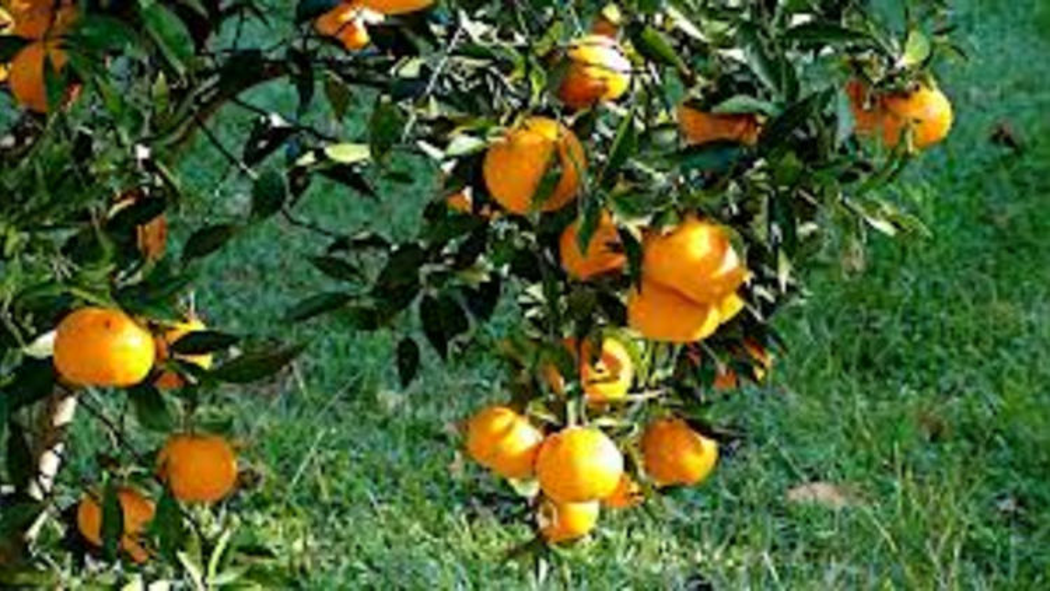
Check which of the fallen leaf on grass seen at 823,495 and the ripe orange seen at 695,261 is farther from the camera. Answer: The fallen leaf on grass.
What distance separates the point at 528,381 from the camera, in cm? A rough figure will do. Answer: 234 centimetres.
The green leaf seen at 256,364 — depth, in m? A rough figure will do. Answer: 2.34 metres.
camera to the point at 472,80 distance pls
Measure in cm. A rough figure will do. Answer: 232 centimetres.
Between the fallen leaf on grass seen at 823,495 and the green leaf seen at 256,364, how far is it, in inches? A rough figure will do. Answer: 64 inches.
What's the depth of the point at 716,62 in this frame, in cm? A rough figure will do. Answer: 219 centimetres.
